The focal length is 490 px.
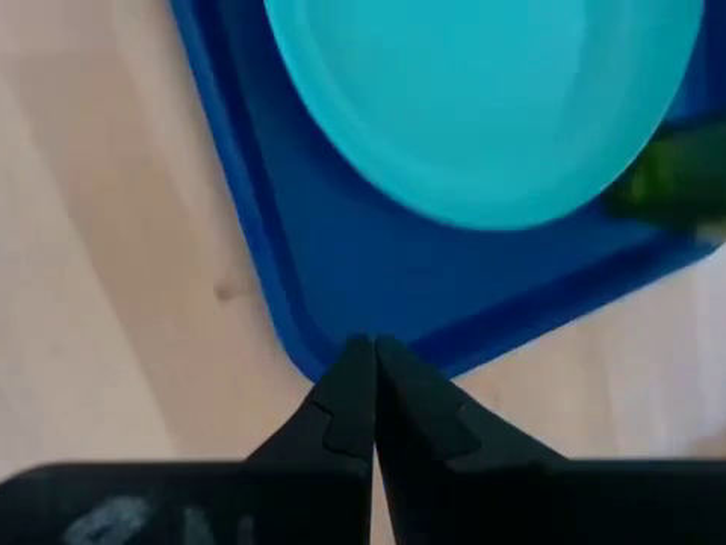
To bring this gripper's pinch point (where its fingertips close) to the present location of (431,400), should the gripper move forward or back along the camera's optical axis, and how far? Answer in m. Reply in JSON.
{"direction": "back", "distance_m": 0.037}

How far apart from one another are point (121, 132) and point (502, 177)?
0.197 m

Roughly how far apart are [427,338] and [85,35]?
23.1 centimetres

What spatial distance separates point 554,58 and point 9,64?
0.915 feet

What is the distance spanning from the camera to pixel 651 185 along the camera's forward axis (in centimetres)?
30.0

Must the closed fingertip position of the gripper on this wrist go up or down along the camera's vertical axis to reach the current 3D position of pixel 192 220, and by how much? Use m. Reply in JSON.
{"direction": "up", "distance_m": 0.044}

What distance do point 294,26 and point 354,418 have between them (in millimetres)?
213

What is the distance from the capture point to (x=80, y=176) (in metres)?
0.212

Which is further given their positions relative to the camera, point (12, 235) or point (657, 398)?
point (657, 398)

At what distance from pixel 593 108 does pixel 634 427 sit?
24.0 centimetres

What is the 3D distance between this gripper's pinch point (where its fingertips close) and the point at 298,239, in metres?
0.154

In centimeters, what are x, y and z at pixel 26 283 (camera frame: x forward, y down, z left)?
(21.0, 0.5, 15.3)

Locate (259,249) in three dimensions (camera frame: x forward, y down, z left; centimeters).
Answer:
(23.9, -1.2, 5.2)

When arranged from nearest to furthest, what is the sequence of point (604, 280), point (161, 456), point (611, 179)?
point (161, 456)
point (611, 179)
point (604, 280)

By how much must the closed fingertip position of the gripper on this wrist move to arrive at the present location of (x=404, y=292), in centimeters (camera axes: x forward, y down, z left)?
(17.3, -0.7, -1.9)

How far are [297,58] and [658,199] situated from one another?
0.224 meters

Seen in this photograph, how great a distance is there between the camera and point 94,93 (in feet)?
0.683

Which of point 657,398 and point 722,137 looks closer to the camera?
point 722,137

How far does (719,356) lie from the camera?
1.300ft

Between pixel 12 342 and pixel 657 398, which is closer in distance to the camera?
pixel 12 342

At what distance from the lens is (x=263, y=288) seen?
0.244m

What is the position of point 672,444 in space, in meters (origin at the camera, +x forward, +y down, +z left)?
(0.396, 0.136, -0.244)

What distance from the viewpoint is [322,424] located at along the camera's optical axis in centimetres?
6.4

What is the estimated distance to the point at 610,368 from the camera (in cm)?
35.5

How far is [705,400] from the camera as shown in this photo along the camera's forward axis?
40.0 centimetres

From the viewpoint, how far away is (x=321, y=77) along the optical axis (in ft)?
0.780

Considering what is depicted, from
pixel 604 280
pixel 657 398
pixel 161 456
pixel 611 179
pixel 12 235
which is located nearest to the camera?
pixel 12 235
